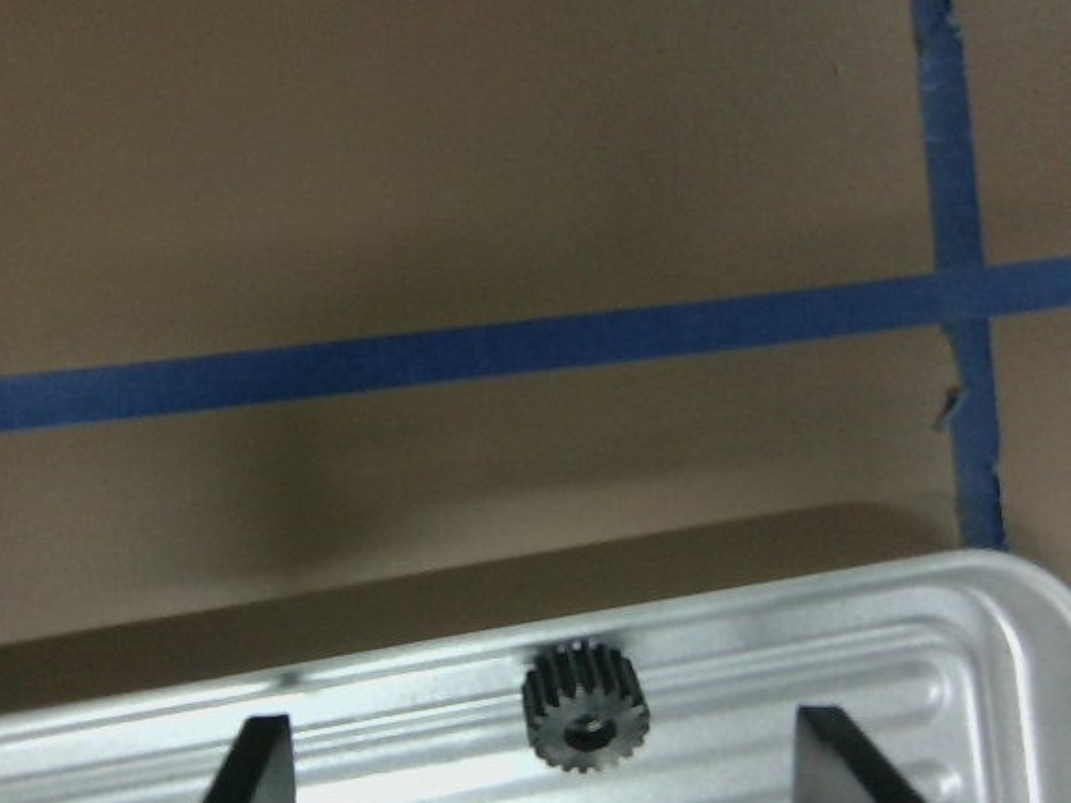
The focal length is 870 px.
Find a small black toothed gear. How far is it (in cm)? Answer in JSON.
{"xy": [586, 702], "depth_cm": 15.2}
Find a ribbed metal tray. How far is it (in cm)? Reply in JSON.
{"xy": [944, 648], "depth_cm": 17.2}
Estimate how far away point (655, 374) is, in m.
0.169
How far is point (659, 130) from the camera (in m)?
0.168
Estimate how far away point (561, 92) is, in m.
0.166
